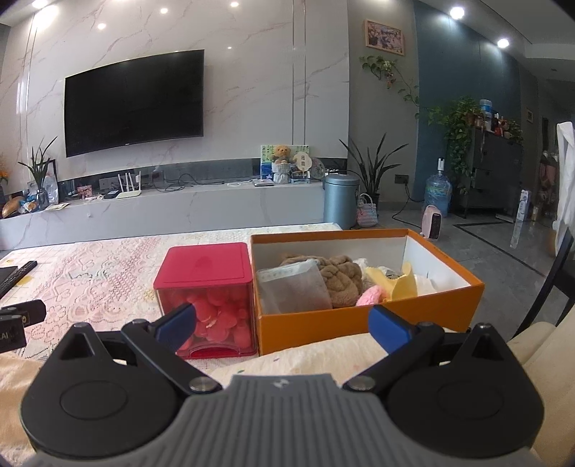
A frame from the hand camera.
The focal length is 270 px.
range to the point at (x=136, y=158): 1.81 m.
range to the point at (x=371, y=125): 2.12 m.
range to the point at (x=313, y=104): 1.95 m.
range to the point at (x=100, y=126): 1.57 m.
range to the point at (x=138, y=343): 0.07 m.
